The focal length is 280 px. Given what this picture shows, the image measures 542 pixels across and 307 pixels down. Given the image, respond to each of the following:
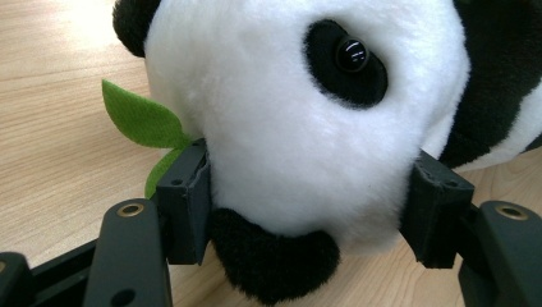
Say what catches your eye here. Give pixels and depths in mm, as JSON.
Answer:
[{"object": "green felt leaf", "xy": [138, 120], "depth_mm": 108}]

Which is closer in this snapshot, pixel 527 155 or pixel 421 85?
pixel 421 85

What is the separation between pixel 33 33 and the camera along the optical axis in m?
0.158

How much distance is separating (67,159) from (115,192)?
0.028 meters

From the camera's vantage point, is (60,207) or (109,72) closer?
(60,207)

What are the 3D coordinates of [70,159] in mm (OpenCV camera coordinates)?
(-92, 3, 127)

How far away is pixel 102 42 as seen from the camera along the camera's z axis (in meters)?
0.169

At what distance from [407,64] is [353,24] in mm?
21

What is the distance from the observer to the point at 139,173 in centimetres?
13.3

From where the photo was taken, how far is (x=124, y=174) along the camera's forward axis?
0.131 metres

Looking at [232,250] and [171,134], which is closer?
[232,250]

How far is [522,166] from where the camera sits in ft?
0.760

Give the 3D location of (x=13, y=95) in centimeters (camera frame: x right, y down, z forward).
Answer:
(-12.6, -2.8, 13.5)

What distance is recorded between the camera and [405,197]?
0.271 ft

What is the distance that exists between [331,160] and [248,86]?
35 millimetres

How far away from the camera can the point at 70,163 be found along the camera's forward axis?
0.126 metres

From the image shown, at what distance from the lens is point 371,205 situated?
9.2 centimetres

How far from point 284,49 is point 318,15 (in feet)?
0.049
